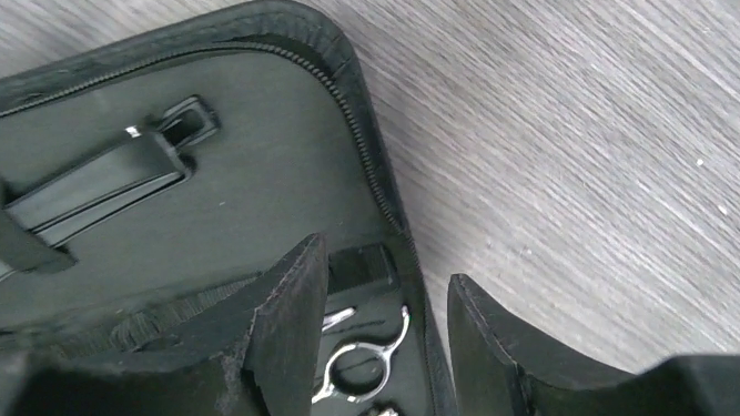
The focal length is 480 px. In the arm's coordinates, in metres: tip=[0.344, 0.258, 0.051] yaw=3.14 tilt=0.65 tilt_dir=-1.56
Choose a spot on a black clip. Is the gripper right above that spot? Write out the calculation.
Black clip: pixel (188, 125)
Spot straight below the gripper: (385, 247)
Error right in the image ≈ -0.066 m
Error up in the image ≈ 0.046 m
Image right, in the arm's axes = (cos(yaw), sin(yaw)) = (cos(3.14), sin(3.14)) = (-1.000, 0.002)
Image up, in the arm's axes = (-sin(yaw), cos(yaw)) = (-0.002, -1.000)
Move = error right × image right + error up × image up = -0.066 × (-1.000, 0.002) + 0.046 × (-0.002, -1.000) = (0.066, -0.046) m
Goal = tip + move = (0.344, 0.258) + (0.066, -0.046) = (0.410, 0.212) m
Distance to move = √(0.066² + (-0.046)²) = 0.080 m
Lined up (within 0.02 m)? 0.080 ≥ 0.02, so no
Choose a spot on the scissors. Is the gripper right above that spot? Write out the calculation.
Scissors: pixel (384, 351)
Spot straight below the gripper: (385, 247)
Error right in the image ≈ 0.000 m
Error up in the image ≈ -0.045 m
Image right, in the arm's axes = (cos(yaw), sin(yaw)) = (cos(3.14), sin(3.14)) = (-1.000, 0.002)
Image up, in the arm's axes = (-sin(yaw), cos(yaw)) = (-0.002, -1.000)
Move = error right × image right + error up × image up = 0.000 × (-1.000, 0.002) + (-0.045) × (-0.002, -1.000) = (0.000, 0.045) m
Goal = tip + move = (0.344, 0.258) + (0.000, 0.045) = (0.344, 0.303) m
Distance to move = √(0.000² + 0.045²) = 0.045 m
Lined up (within 0.02 m)? 0.045 ≥ 0.02, so no
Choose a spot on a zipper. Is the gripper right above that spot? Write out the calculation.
Zipper: pixel (237, 46)
Spot straight below the gripper: (385, 247)
Error right in the image ≈ -0.046 m
Error up in the image ≈ 0.071 m
Image right, in the arm's axes = (cos(yaw), sin(yaw)) = (cos(3.14), sin(3.14)) = (-1.000, 0.002)
Image up, in the arm's axes = (-sin(yaw), cos(yaw)) = (-0.002, -1.000)
Move = error right × image right + error up × image up = -0.046 × (-1.000, 0.002) + 0.071 × (-0.002, -1.000) = (0.046, -0.071) m
Goal = tip + move = (0.344, 0.258) + (0.046, -0.071) = (0.390, 0.187) m
Distance to move = √(0.046² + (-0.071)²) = 0.085 m
Lined up (within 0.02 m)? 0.085 ≥ 0.02, so no
